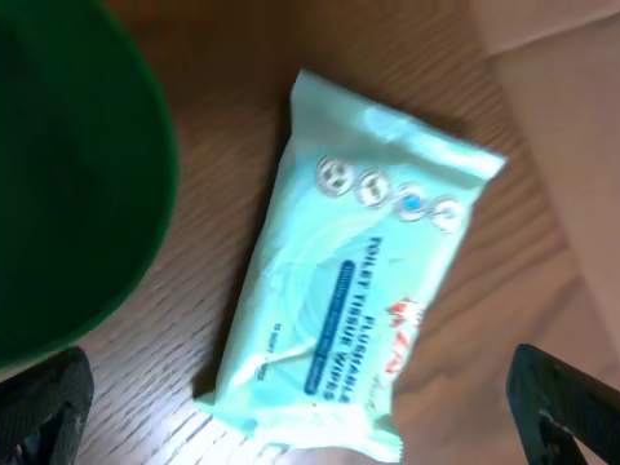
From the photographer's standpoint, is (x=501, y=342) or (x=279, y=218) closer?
(x=279, y=218)

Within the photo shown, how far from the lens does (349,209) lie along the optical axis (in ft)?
0.51

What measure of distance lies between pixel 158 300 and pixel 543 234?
180 millimetres

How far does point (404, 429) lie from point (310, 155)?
137mm

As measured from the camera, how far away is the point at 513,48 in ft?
0.57

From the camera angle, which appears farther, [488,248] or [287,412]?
[488,248]

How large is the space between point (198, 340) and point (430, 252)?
3.75 inches

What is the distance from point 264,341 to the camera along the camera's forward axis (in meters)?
0.15

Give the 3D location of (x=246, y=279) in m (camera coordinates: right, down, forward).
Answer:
(-0.024, 0.018, 0.156)

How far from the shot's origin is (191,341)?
0.522 ft

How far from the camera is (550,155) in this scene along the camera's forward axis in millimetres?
191

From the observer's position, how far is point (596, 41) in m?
0.15

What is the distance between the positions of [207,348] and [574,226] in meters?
0.18

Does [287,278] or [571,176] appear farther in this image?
[571,176]

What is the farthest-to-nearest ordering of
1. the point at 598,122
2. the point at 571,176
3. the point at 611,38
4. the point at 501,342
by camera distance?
the point at 501,342, the point at 571,176, the point at 598,122, the point at 611,38

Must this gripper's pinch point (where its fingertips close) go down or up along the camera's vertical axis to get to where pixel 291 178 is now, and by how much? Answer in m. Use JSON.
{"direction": "up", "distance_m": 0.053}

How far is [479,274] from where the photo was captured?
19.9 centimetres

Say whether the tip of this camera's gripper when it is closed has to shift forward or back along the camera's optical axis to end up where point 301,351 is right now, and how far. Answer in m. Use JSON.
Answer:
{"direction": "forward", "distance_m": 0.058}

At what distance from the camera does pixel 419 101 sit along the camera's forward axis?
0.18 metres

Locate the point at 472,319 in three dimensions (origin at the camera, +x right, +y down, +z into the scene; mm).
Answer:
(76, 41, 201)

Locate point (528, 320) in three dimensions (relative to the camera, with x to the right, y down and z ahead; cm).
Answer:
(10.9, 4.4, 21.3)

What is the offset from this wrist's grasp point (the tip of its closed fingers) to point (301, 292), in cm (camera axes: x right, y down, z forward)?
(0.1, -1.3, 5.7)

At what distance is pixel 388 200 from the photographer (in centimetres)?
15.8

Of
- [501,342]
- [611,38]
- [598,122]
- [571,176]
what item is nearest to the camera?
[611,38]

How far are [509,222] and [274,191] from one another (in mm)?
117

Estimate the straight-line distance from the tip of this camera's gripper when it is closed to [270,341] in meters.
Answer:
0.06

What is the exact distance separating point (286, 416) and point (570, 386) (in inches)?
4.19
